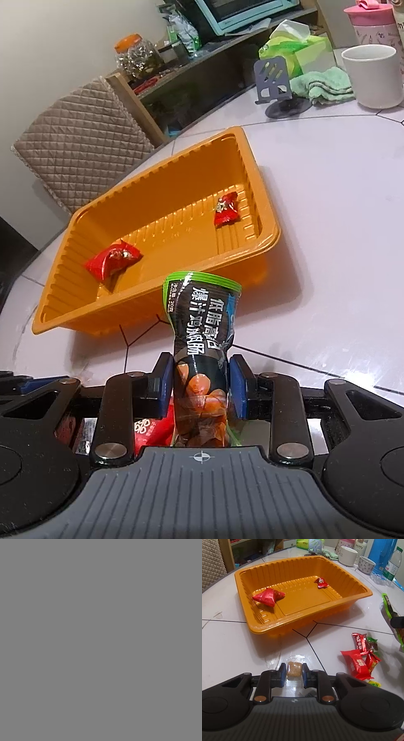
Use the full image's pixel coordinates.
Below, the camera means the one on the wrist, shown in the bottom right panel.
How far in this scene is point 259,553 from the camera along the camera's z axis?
985 mm

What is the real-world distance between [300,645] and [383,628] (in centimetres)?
23.8

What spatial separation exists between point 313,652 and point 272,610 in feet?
0.42

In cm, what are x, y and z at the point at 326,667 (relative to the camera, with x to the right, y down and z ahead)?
(4.2, 4.8, 19.8)

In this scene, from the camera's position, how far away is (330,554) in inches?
16.97

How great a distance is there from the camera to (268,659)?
193mm

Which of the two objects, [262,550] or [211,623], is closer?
[211,623]

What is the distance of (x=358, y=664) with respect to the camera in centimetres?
17.2

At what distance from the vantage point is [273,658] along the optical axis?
0.640 ft

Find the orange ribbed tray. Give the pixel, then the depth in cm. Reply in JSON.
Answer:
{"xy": [260, 631], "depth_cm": 13.8}

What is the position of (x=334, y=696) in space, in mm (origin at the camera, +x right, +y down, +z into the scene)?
(20, 35, 64)

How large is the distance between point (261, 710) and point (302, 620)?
175 mm

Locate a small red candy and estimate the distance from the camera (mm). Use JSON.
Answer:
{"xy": [321, 582], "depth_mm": 302}

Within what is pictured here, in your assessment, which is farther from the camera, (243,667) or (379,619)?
(379,619)

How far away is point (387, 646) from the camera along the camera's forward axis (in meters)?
0.24

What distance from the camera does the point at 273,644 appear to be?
0.21 m

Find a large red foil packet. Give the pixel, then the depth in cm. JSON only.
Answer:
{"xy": [268, 597], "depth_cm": 22.1}

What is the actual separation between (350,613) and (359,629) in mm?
51

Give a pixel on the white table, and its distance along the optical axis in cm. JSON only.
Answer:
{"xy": [219, 647], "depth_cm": 18.8}

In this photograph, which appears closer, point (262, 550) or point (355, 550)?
point (355, 550)

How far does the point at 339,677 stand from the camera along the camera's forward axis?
92mm
